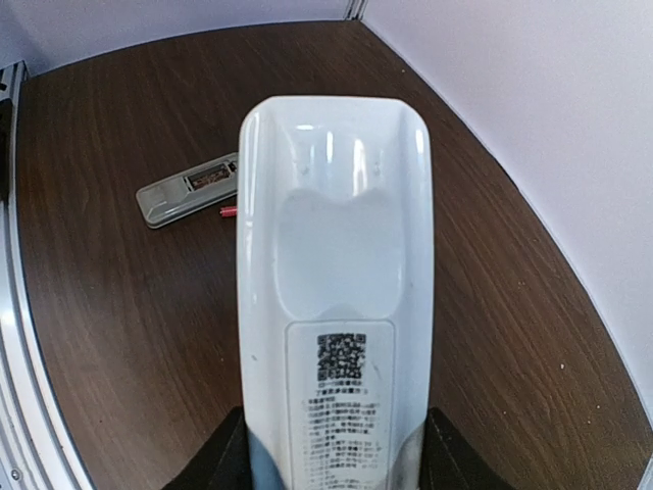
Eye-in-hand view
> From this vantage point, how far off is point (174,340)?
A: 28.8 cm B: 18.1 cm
A: 28.8 cm
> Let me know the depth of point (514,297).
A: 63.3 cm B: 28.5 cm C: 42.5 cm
C: 42.5 cm
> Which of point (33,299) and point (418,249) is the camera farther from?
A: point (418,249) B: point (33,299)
B: point (33,299)
